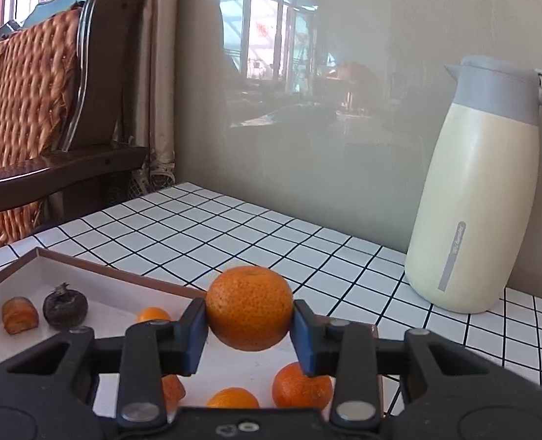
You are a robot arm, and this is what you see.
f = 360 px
distance between the surface at x=61, y=122 and the surface at x=153, y=221 (cm) = 28
the surface at x=112, y=59 to the surface at x=261, y=85 straight line (cm) = 28
the surface at x=132, y=81 camera depth (cm) = 65
